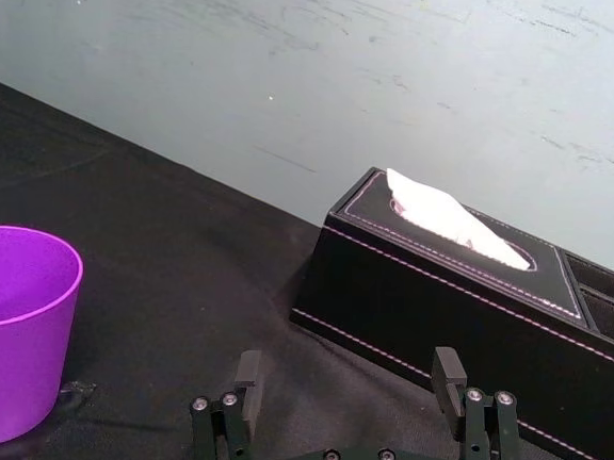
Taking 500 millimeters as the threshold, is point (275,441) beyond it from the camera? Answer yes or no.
No.
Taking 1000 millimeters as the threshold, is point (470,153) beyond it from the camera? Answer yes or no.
No.
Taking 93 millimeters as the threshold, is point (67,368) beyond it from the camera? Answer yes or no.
Yes.
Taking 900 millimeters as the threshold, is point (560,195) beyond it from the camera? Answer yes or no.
No.
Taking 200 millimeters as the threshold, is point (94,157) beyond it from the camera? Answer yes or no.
Yes.
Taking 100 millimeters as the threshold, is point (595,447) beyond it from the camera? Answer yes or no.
Yes.
